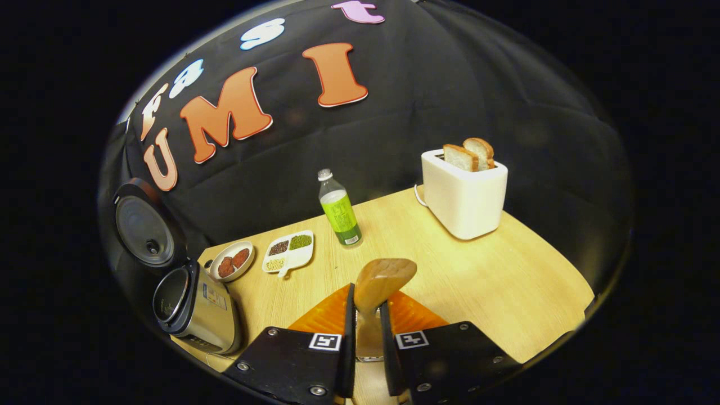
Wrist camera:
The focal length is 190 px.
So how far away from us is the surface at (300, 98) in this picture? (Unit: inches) 17.3 in
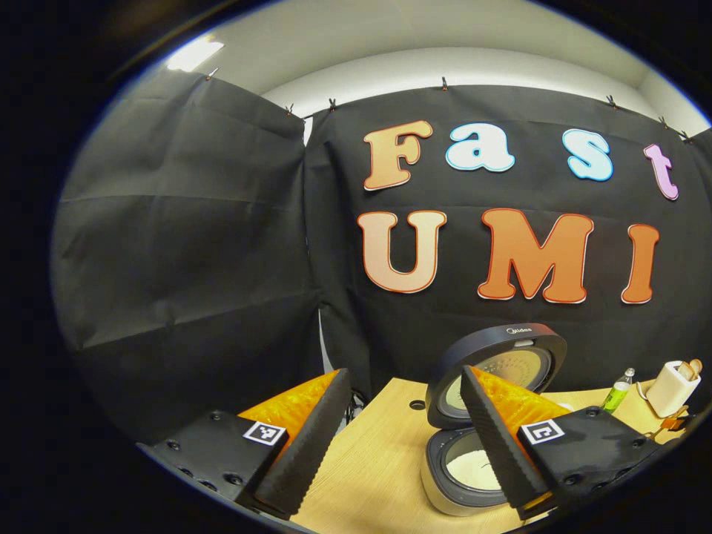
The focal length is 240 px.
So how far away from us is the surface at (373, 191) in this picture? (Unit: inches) 32.3 in
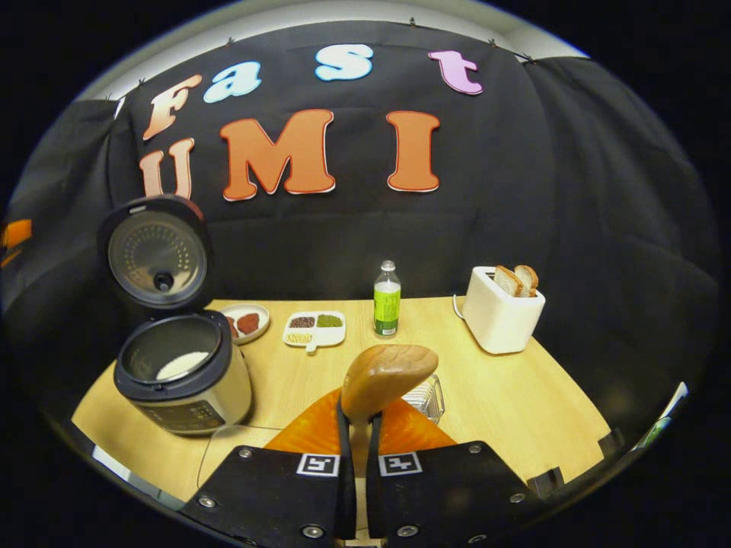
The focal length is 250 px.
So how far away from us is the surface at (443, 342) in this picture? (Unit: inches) 21.5 in
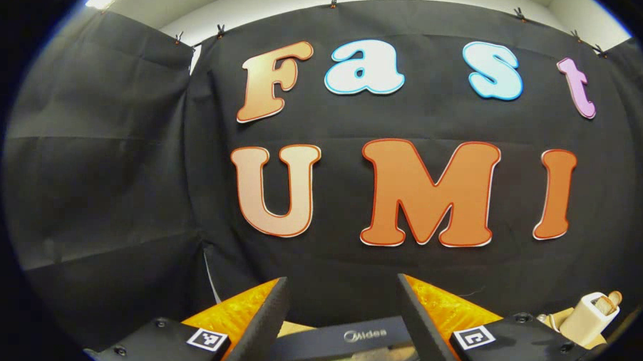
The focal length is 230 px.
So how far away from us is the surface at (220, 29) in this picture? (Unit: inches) 30.5 in
